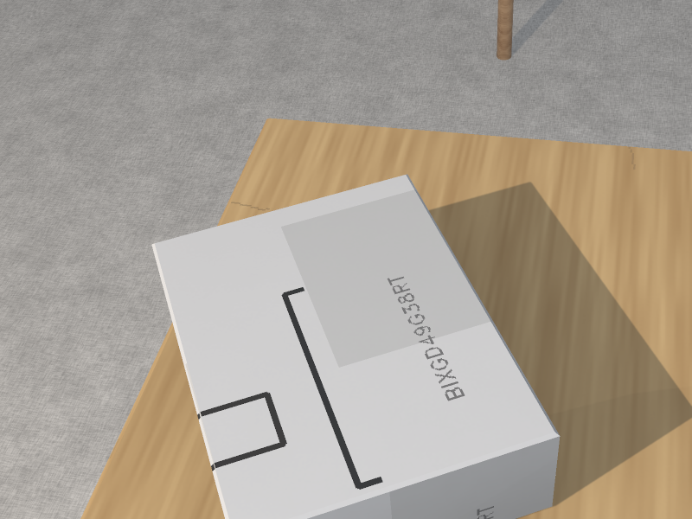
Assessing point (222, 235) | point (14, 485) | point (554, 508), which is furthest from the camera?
point (14, 485)

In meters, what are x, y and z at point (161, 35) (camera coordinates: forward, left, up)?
(2.078, 0.377, 0.456)

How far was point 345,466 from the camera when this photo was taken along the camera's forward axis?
207 millimetres

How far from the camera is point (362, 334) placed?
23.2 centimetres

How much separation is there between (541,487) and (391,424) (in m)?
0.037

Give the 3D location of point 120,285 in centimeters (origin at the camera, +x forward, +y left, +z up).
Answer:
(157.4, 34.9, -4.1)

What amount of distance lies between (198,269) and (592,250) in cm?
11.1

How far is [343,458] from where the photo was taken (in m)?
0.209

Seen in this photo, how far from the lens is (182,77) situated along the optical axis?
196.5cm

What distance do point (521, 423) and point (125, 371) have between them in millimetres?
1294

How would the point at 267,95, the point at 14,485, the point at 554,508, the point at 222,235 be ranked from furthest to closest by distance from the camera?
the point at 267,95
the point at 14,485
the point at 222,235
the point at 554,508

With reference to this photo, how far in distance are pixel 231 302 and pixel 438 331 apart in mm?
50

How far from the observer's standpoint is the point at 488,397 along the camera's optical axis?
0.711ft

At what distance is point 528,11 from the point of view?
2029 mm

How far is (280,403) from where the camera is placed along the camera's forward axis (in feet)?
0.722

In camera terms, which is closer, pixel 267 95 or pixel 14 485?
pixel 14 485

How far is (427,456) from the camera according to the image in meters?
0.207

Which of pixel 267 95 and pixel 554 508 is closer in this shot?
pixel 554 508

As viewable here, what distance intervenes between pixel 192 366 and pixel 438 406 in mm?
56

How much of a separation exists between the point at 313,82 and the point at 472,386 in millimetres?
1738

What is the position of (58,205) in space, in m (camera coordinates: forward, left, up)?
(1.724, 0.487, 0.092)

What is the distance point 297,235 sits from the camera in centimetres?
25.7
